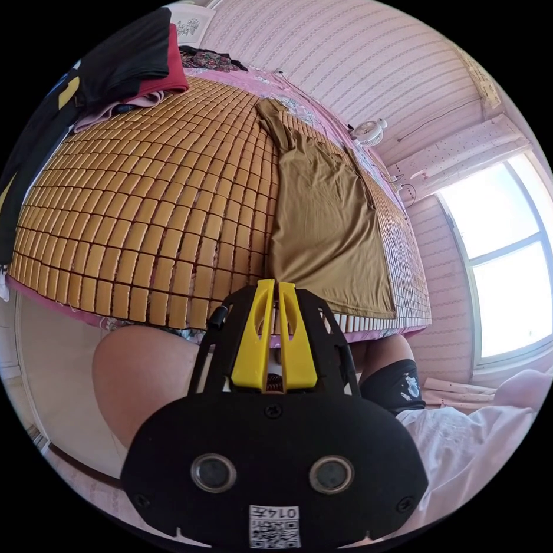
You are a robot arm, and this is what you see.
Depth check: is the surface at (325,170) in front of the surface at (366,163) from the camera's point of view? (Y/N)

Y

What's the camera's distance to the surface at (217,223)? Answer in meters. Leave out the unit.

0.290

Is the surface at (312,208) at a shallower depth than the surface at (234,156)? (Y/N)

N

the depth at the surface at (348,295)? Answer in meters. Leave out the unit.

0.440

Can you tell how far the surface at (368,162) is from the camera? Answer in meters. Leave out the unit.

1.159

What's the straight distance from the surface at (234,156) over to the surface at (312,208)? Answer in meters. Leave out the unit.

0.263

